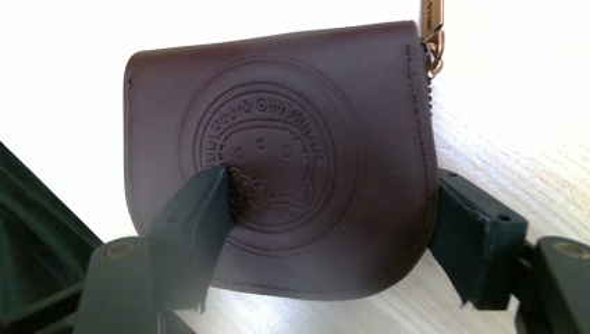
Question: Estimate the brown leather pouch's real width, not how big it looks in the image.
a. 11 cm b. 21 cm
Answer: a

